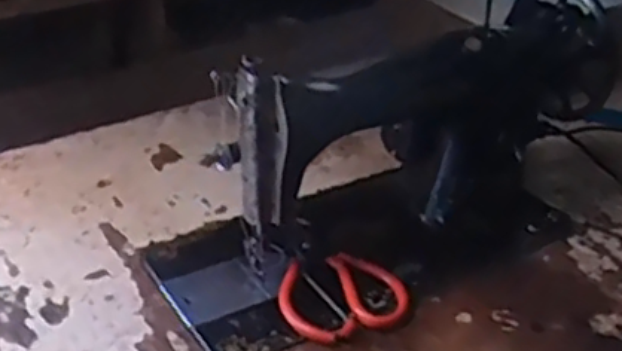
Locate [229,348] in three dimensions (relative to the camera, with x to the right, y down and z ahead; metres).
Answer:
(-0.062, 0.133, 0.664)

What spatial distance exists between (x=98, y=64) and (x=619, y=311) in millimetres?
668

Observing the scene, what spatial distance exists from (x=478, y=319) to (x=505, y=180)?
16.0 cm

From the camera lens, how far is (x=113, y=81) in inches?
42.03

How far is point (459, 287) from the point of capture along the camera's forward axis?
734mm

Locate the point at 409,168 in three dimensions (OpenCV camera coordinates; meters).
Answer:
(0.097, -0.007, 0.845)

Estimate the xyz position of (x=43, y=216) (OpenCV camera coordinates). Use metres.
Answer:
(-0.255, 0.039, 0.817)

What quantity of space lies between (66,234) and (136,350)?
7.05 inches

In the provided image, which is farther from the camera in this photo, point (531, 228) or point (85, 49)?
point (85, 49)

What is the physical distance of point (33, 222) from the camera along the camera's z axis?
808mm

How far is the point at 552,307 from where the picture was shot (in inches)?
28.24

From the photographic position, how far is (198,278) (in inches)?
29.16

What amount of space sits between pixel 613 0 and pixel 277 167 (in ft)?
2.171

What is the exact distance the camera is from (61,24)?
102.1 centimetres

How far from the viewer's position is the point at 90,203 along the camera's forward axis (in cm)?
84.0

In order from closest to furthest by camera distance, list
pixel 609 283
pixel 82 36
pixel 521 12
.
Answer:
1. pixel 609 283
2. pixel 521 12
3. pixel 82 36

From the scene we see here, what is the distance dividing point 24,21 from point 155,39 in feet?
0.513

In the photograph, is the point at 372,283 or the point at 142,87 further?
the point at 142,87

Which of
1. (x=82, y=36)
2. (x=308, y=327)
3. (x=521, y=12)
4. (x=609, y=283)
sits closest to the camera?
(x=308, y=327)

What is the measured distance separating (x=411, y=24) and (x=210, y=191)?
368 millimetres

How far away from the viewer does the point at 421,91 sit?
2.447ft

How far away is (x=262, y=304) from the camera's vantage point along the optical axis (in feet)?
2.334
